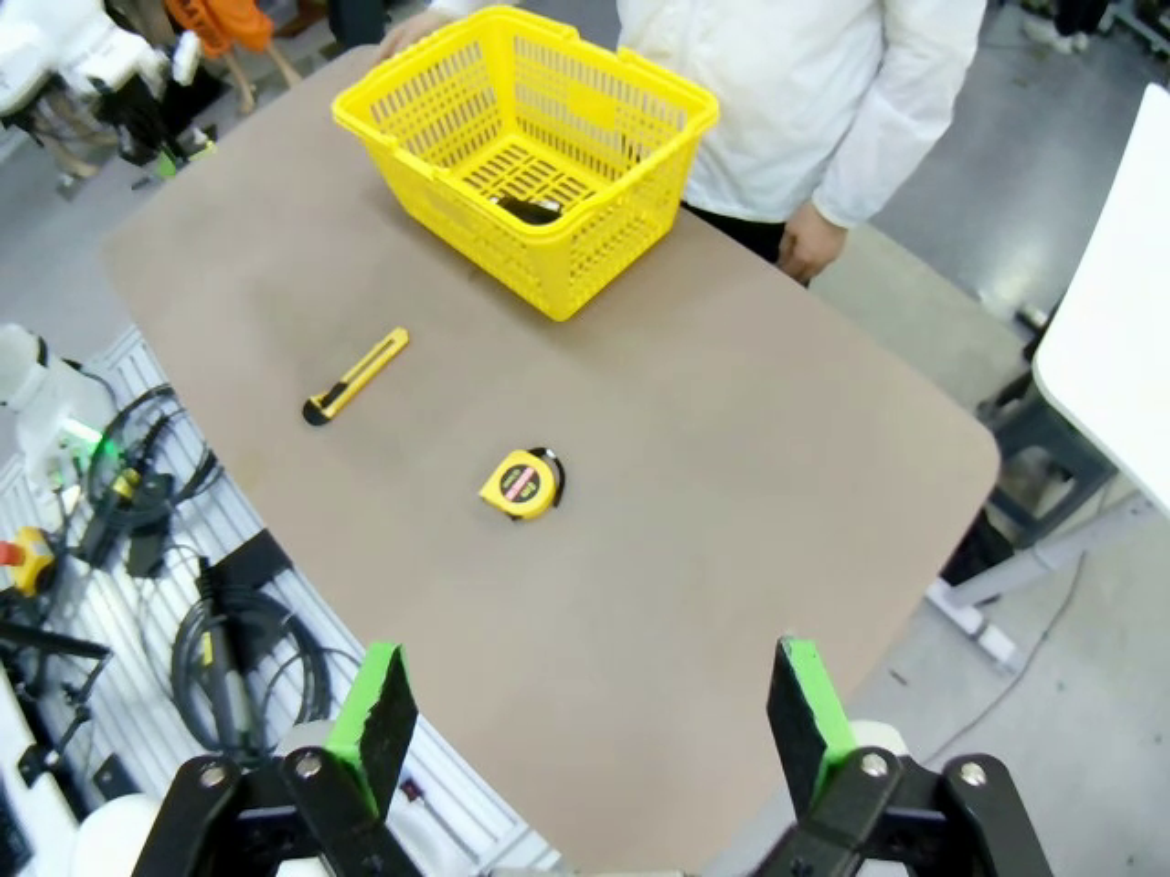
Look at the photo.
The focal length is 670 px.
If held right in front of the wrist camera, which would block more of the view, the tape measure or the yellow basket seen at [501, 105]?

the yellow basket

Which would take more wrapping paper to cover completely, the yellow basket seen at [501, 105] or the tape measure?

the yellow basket

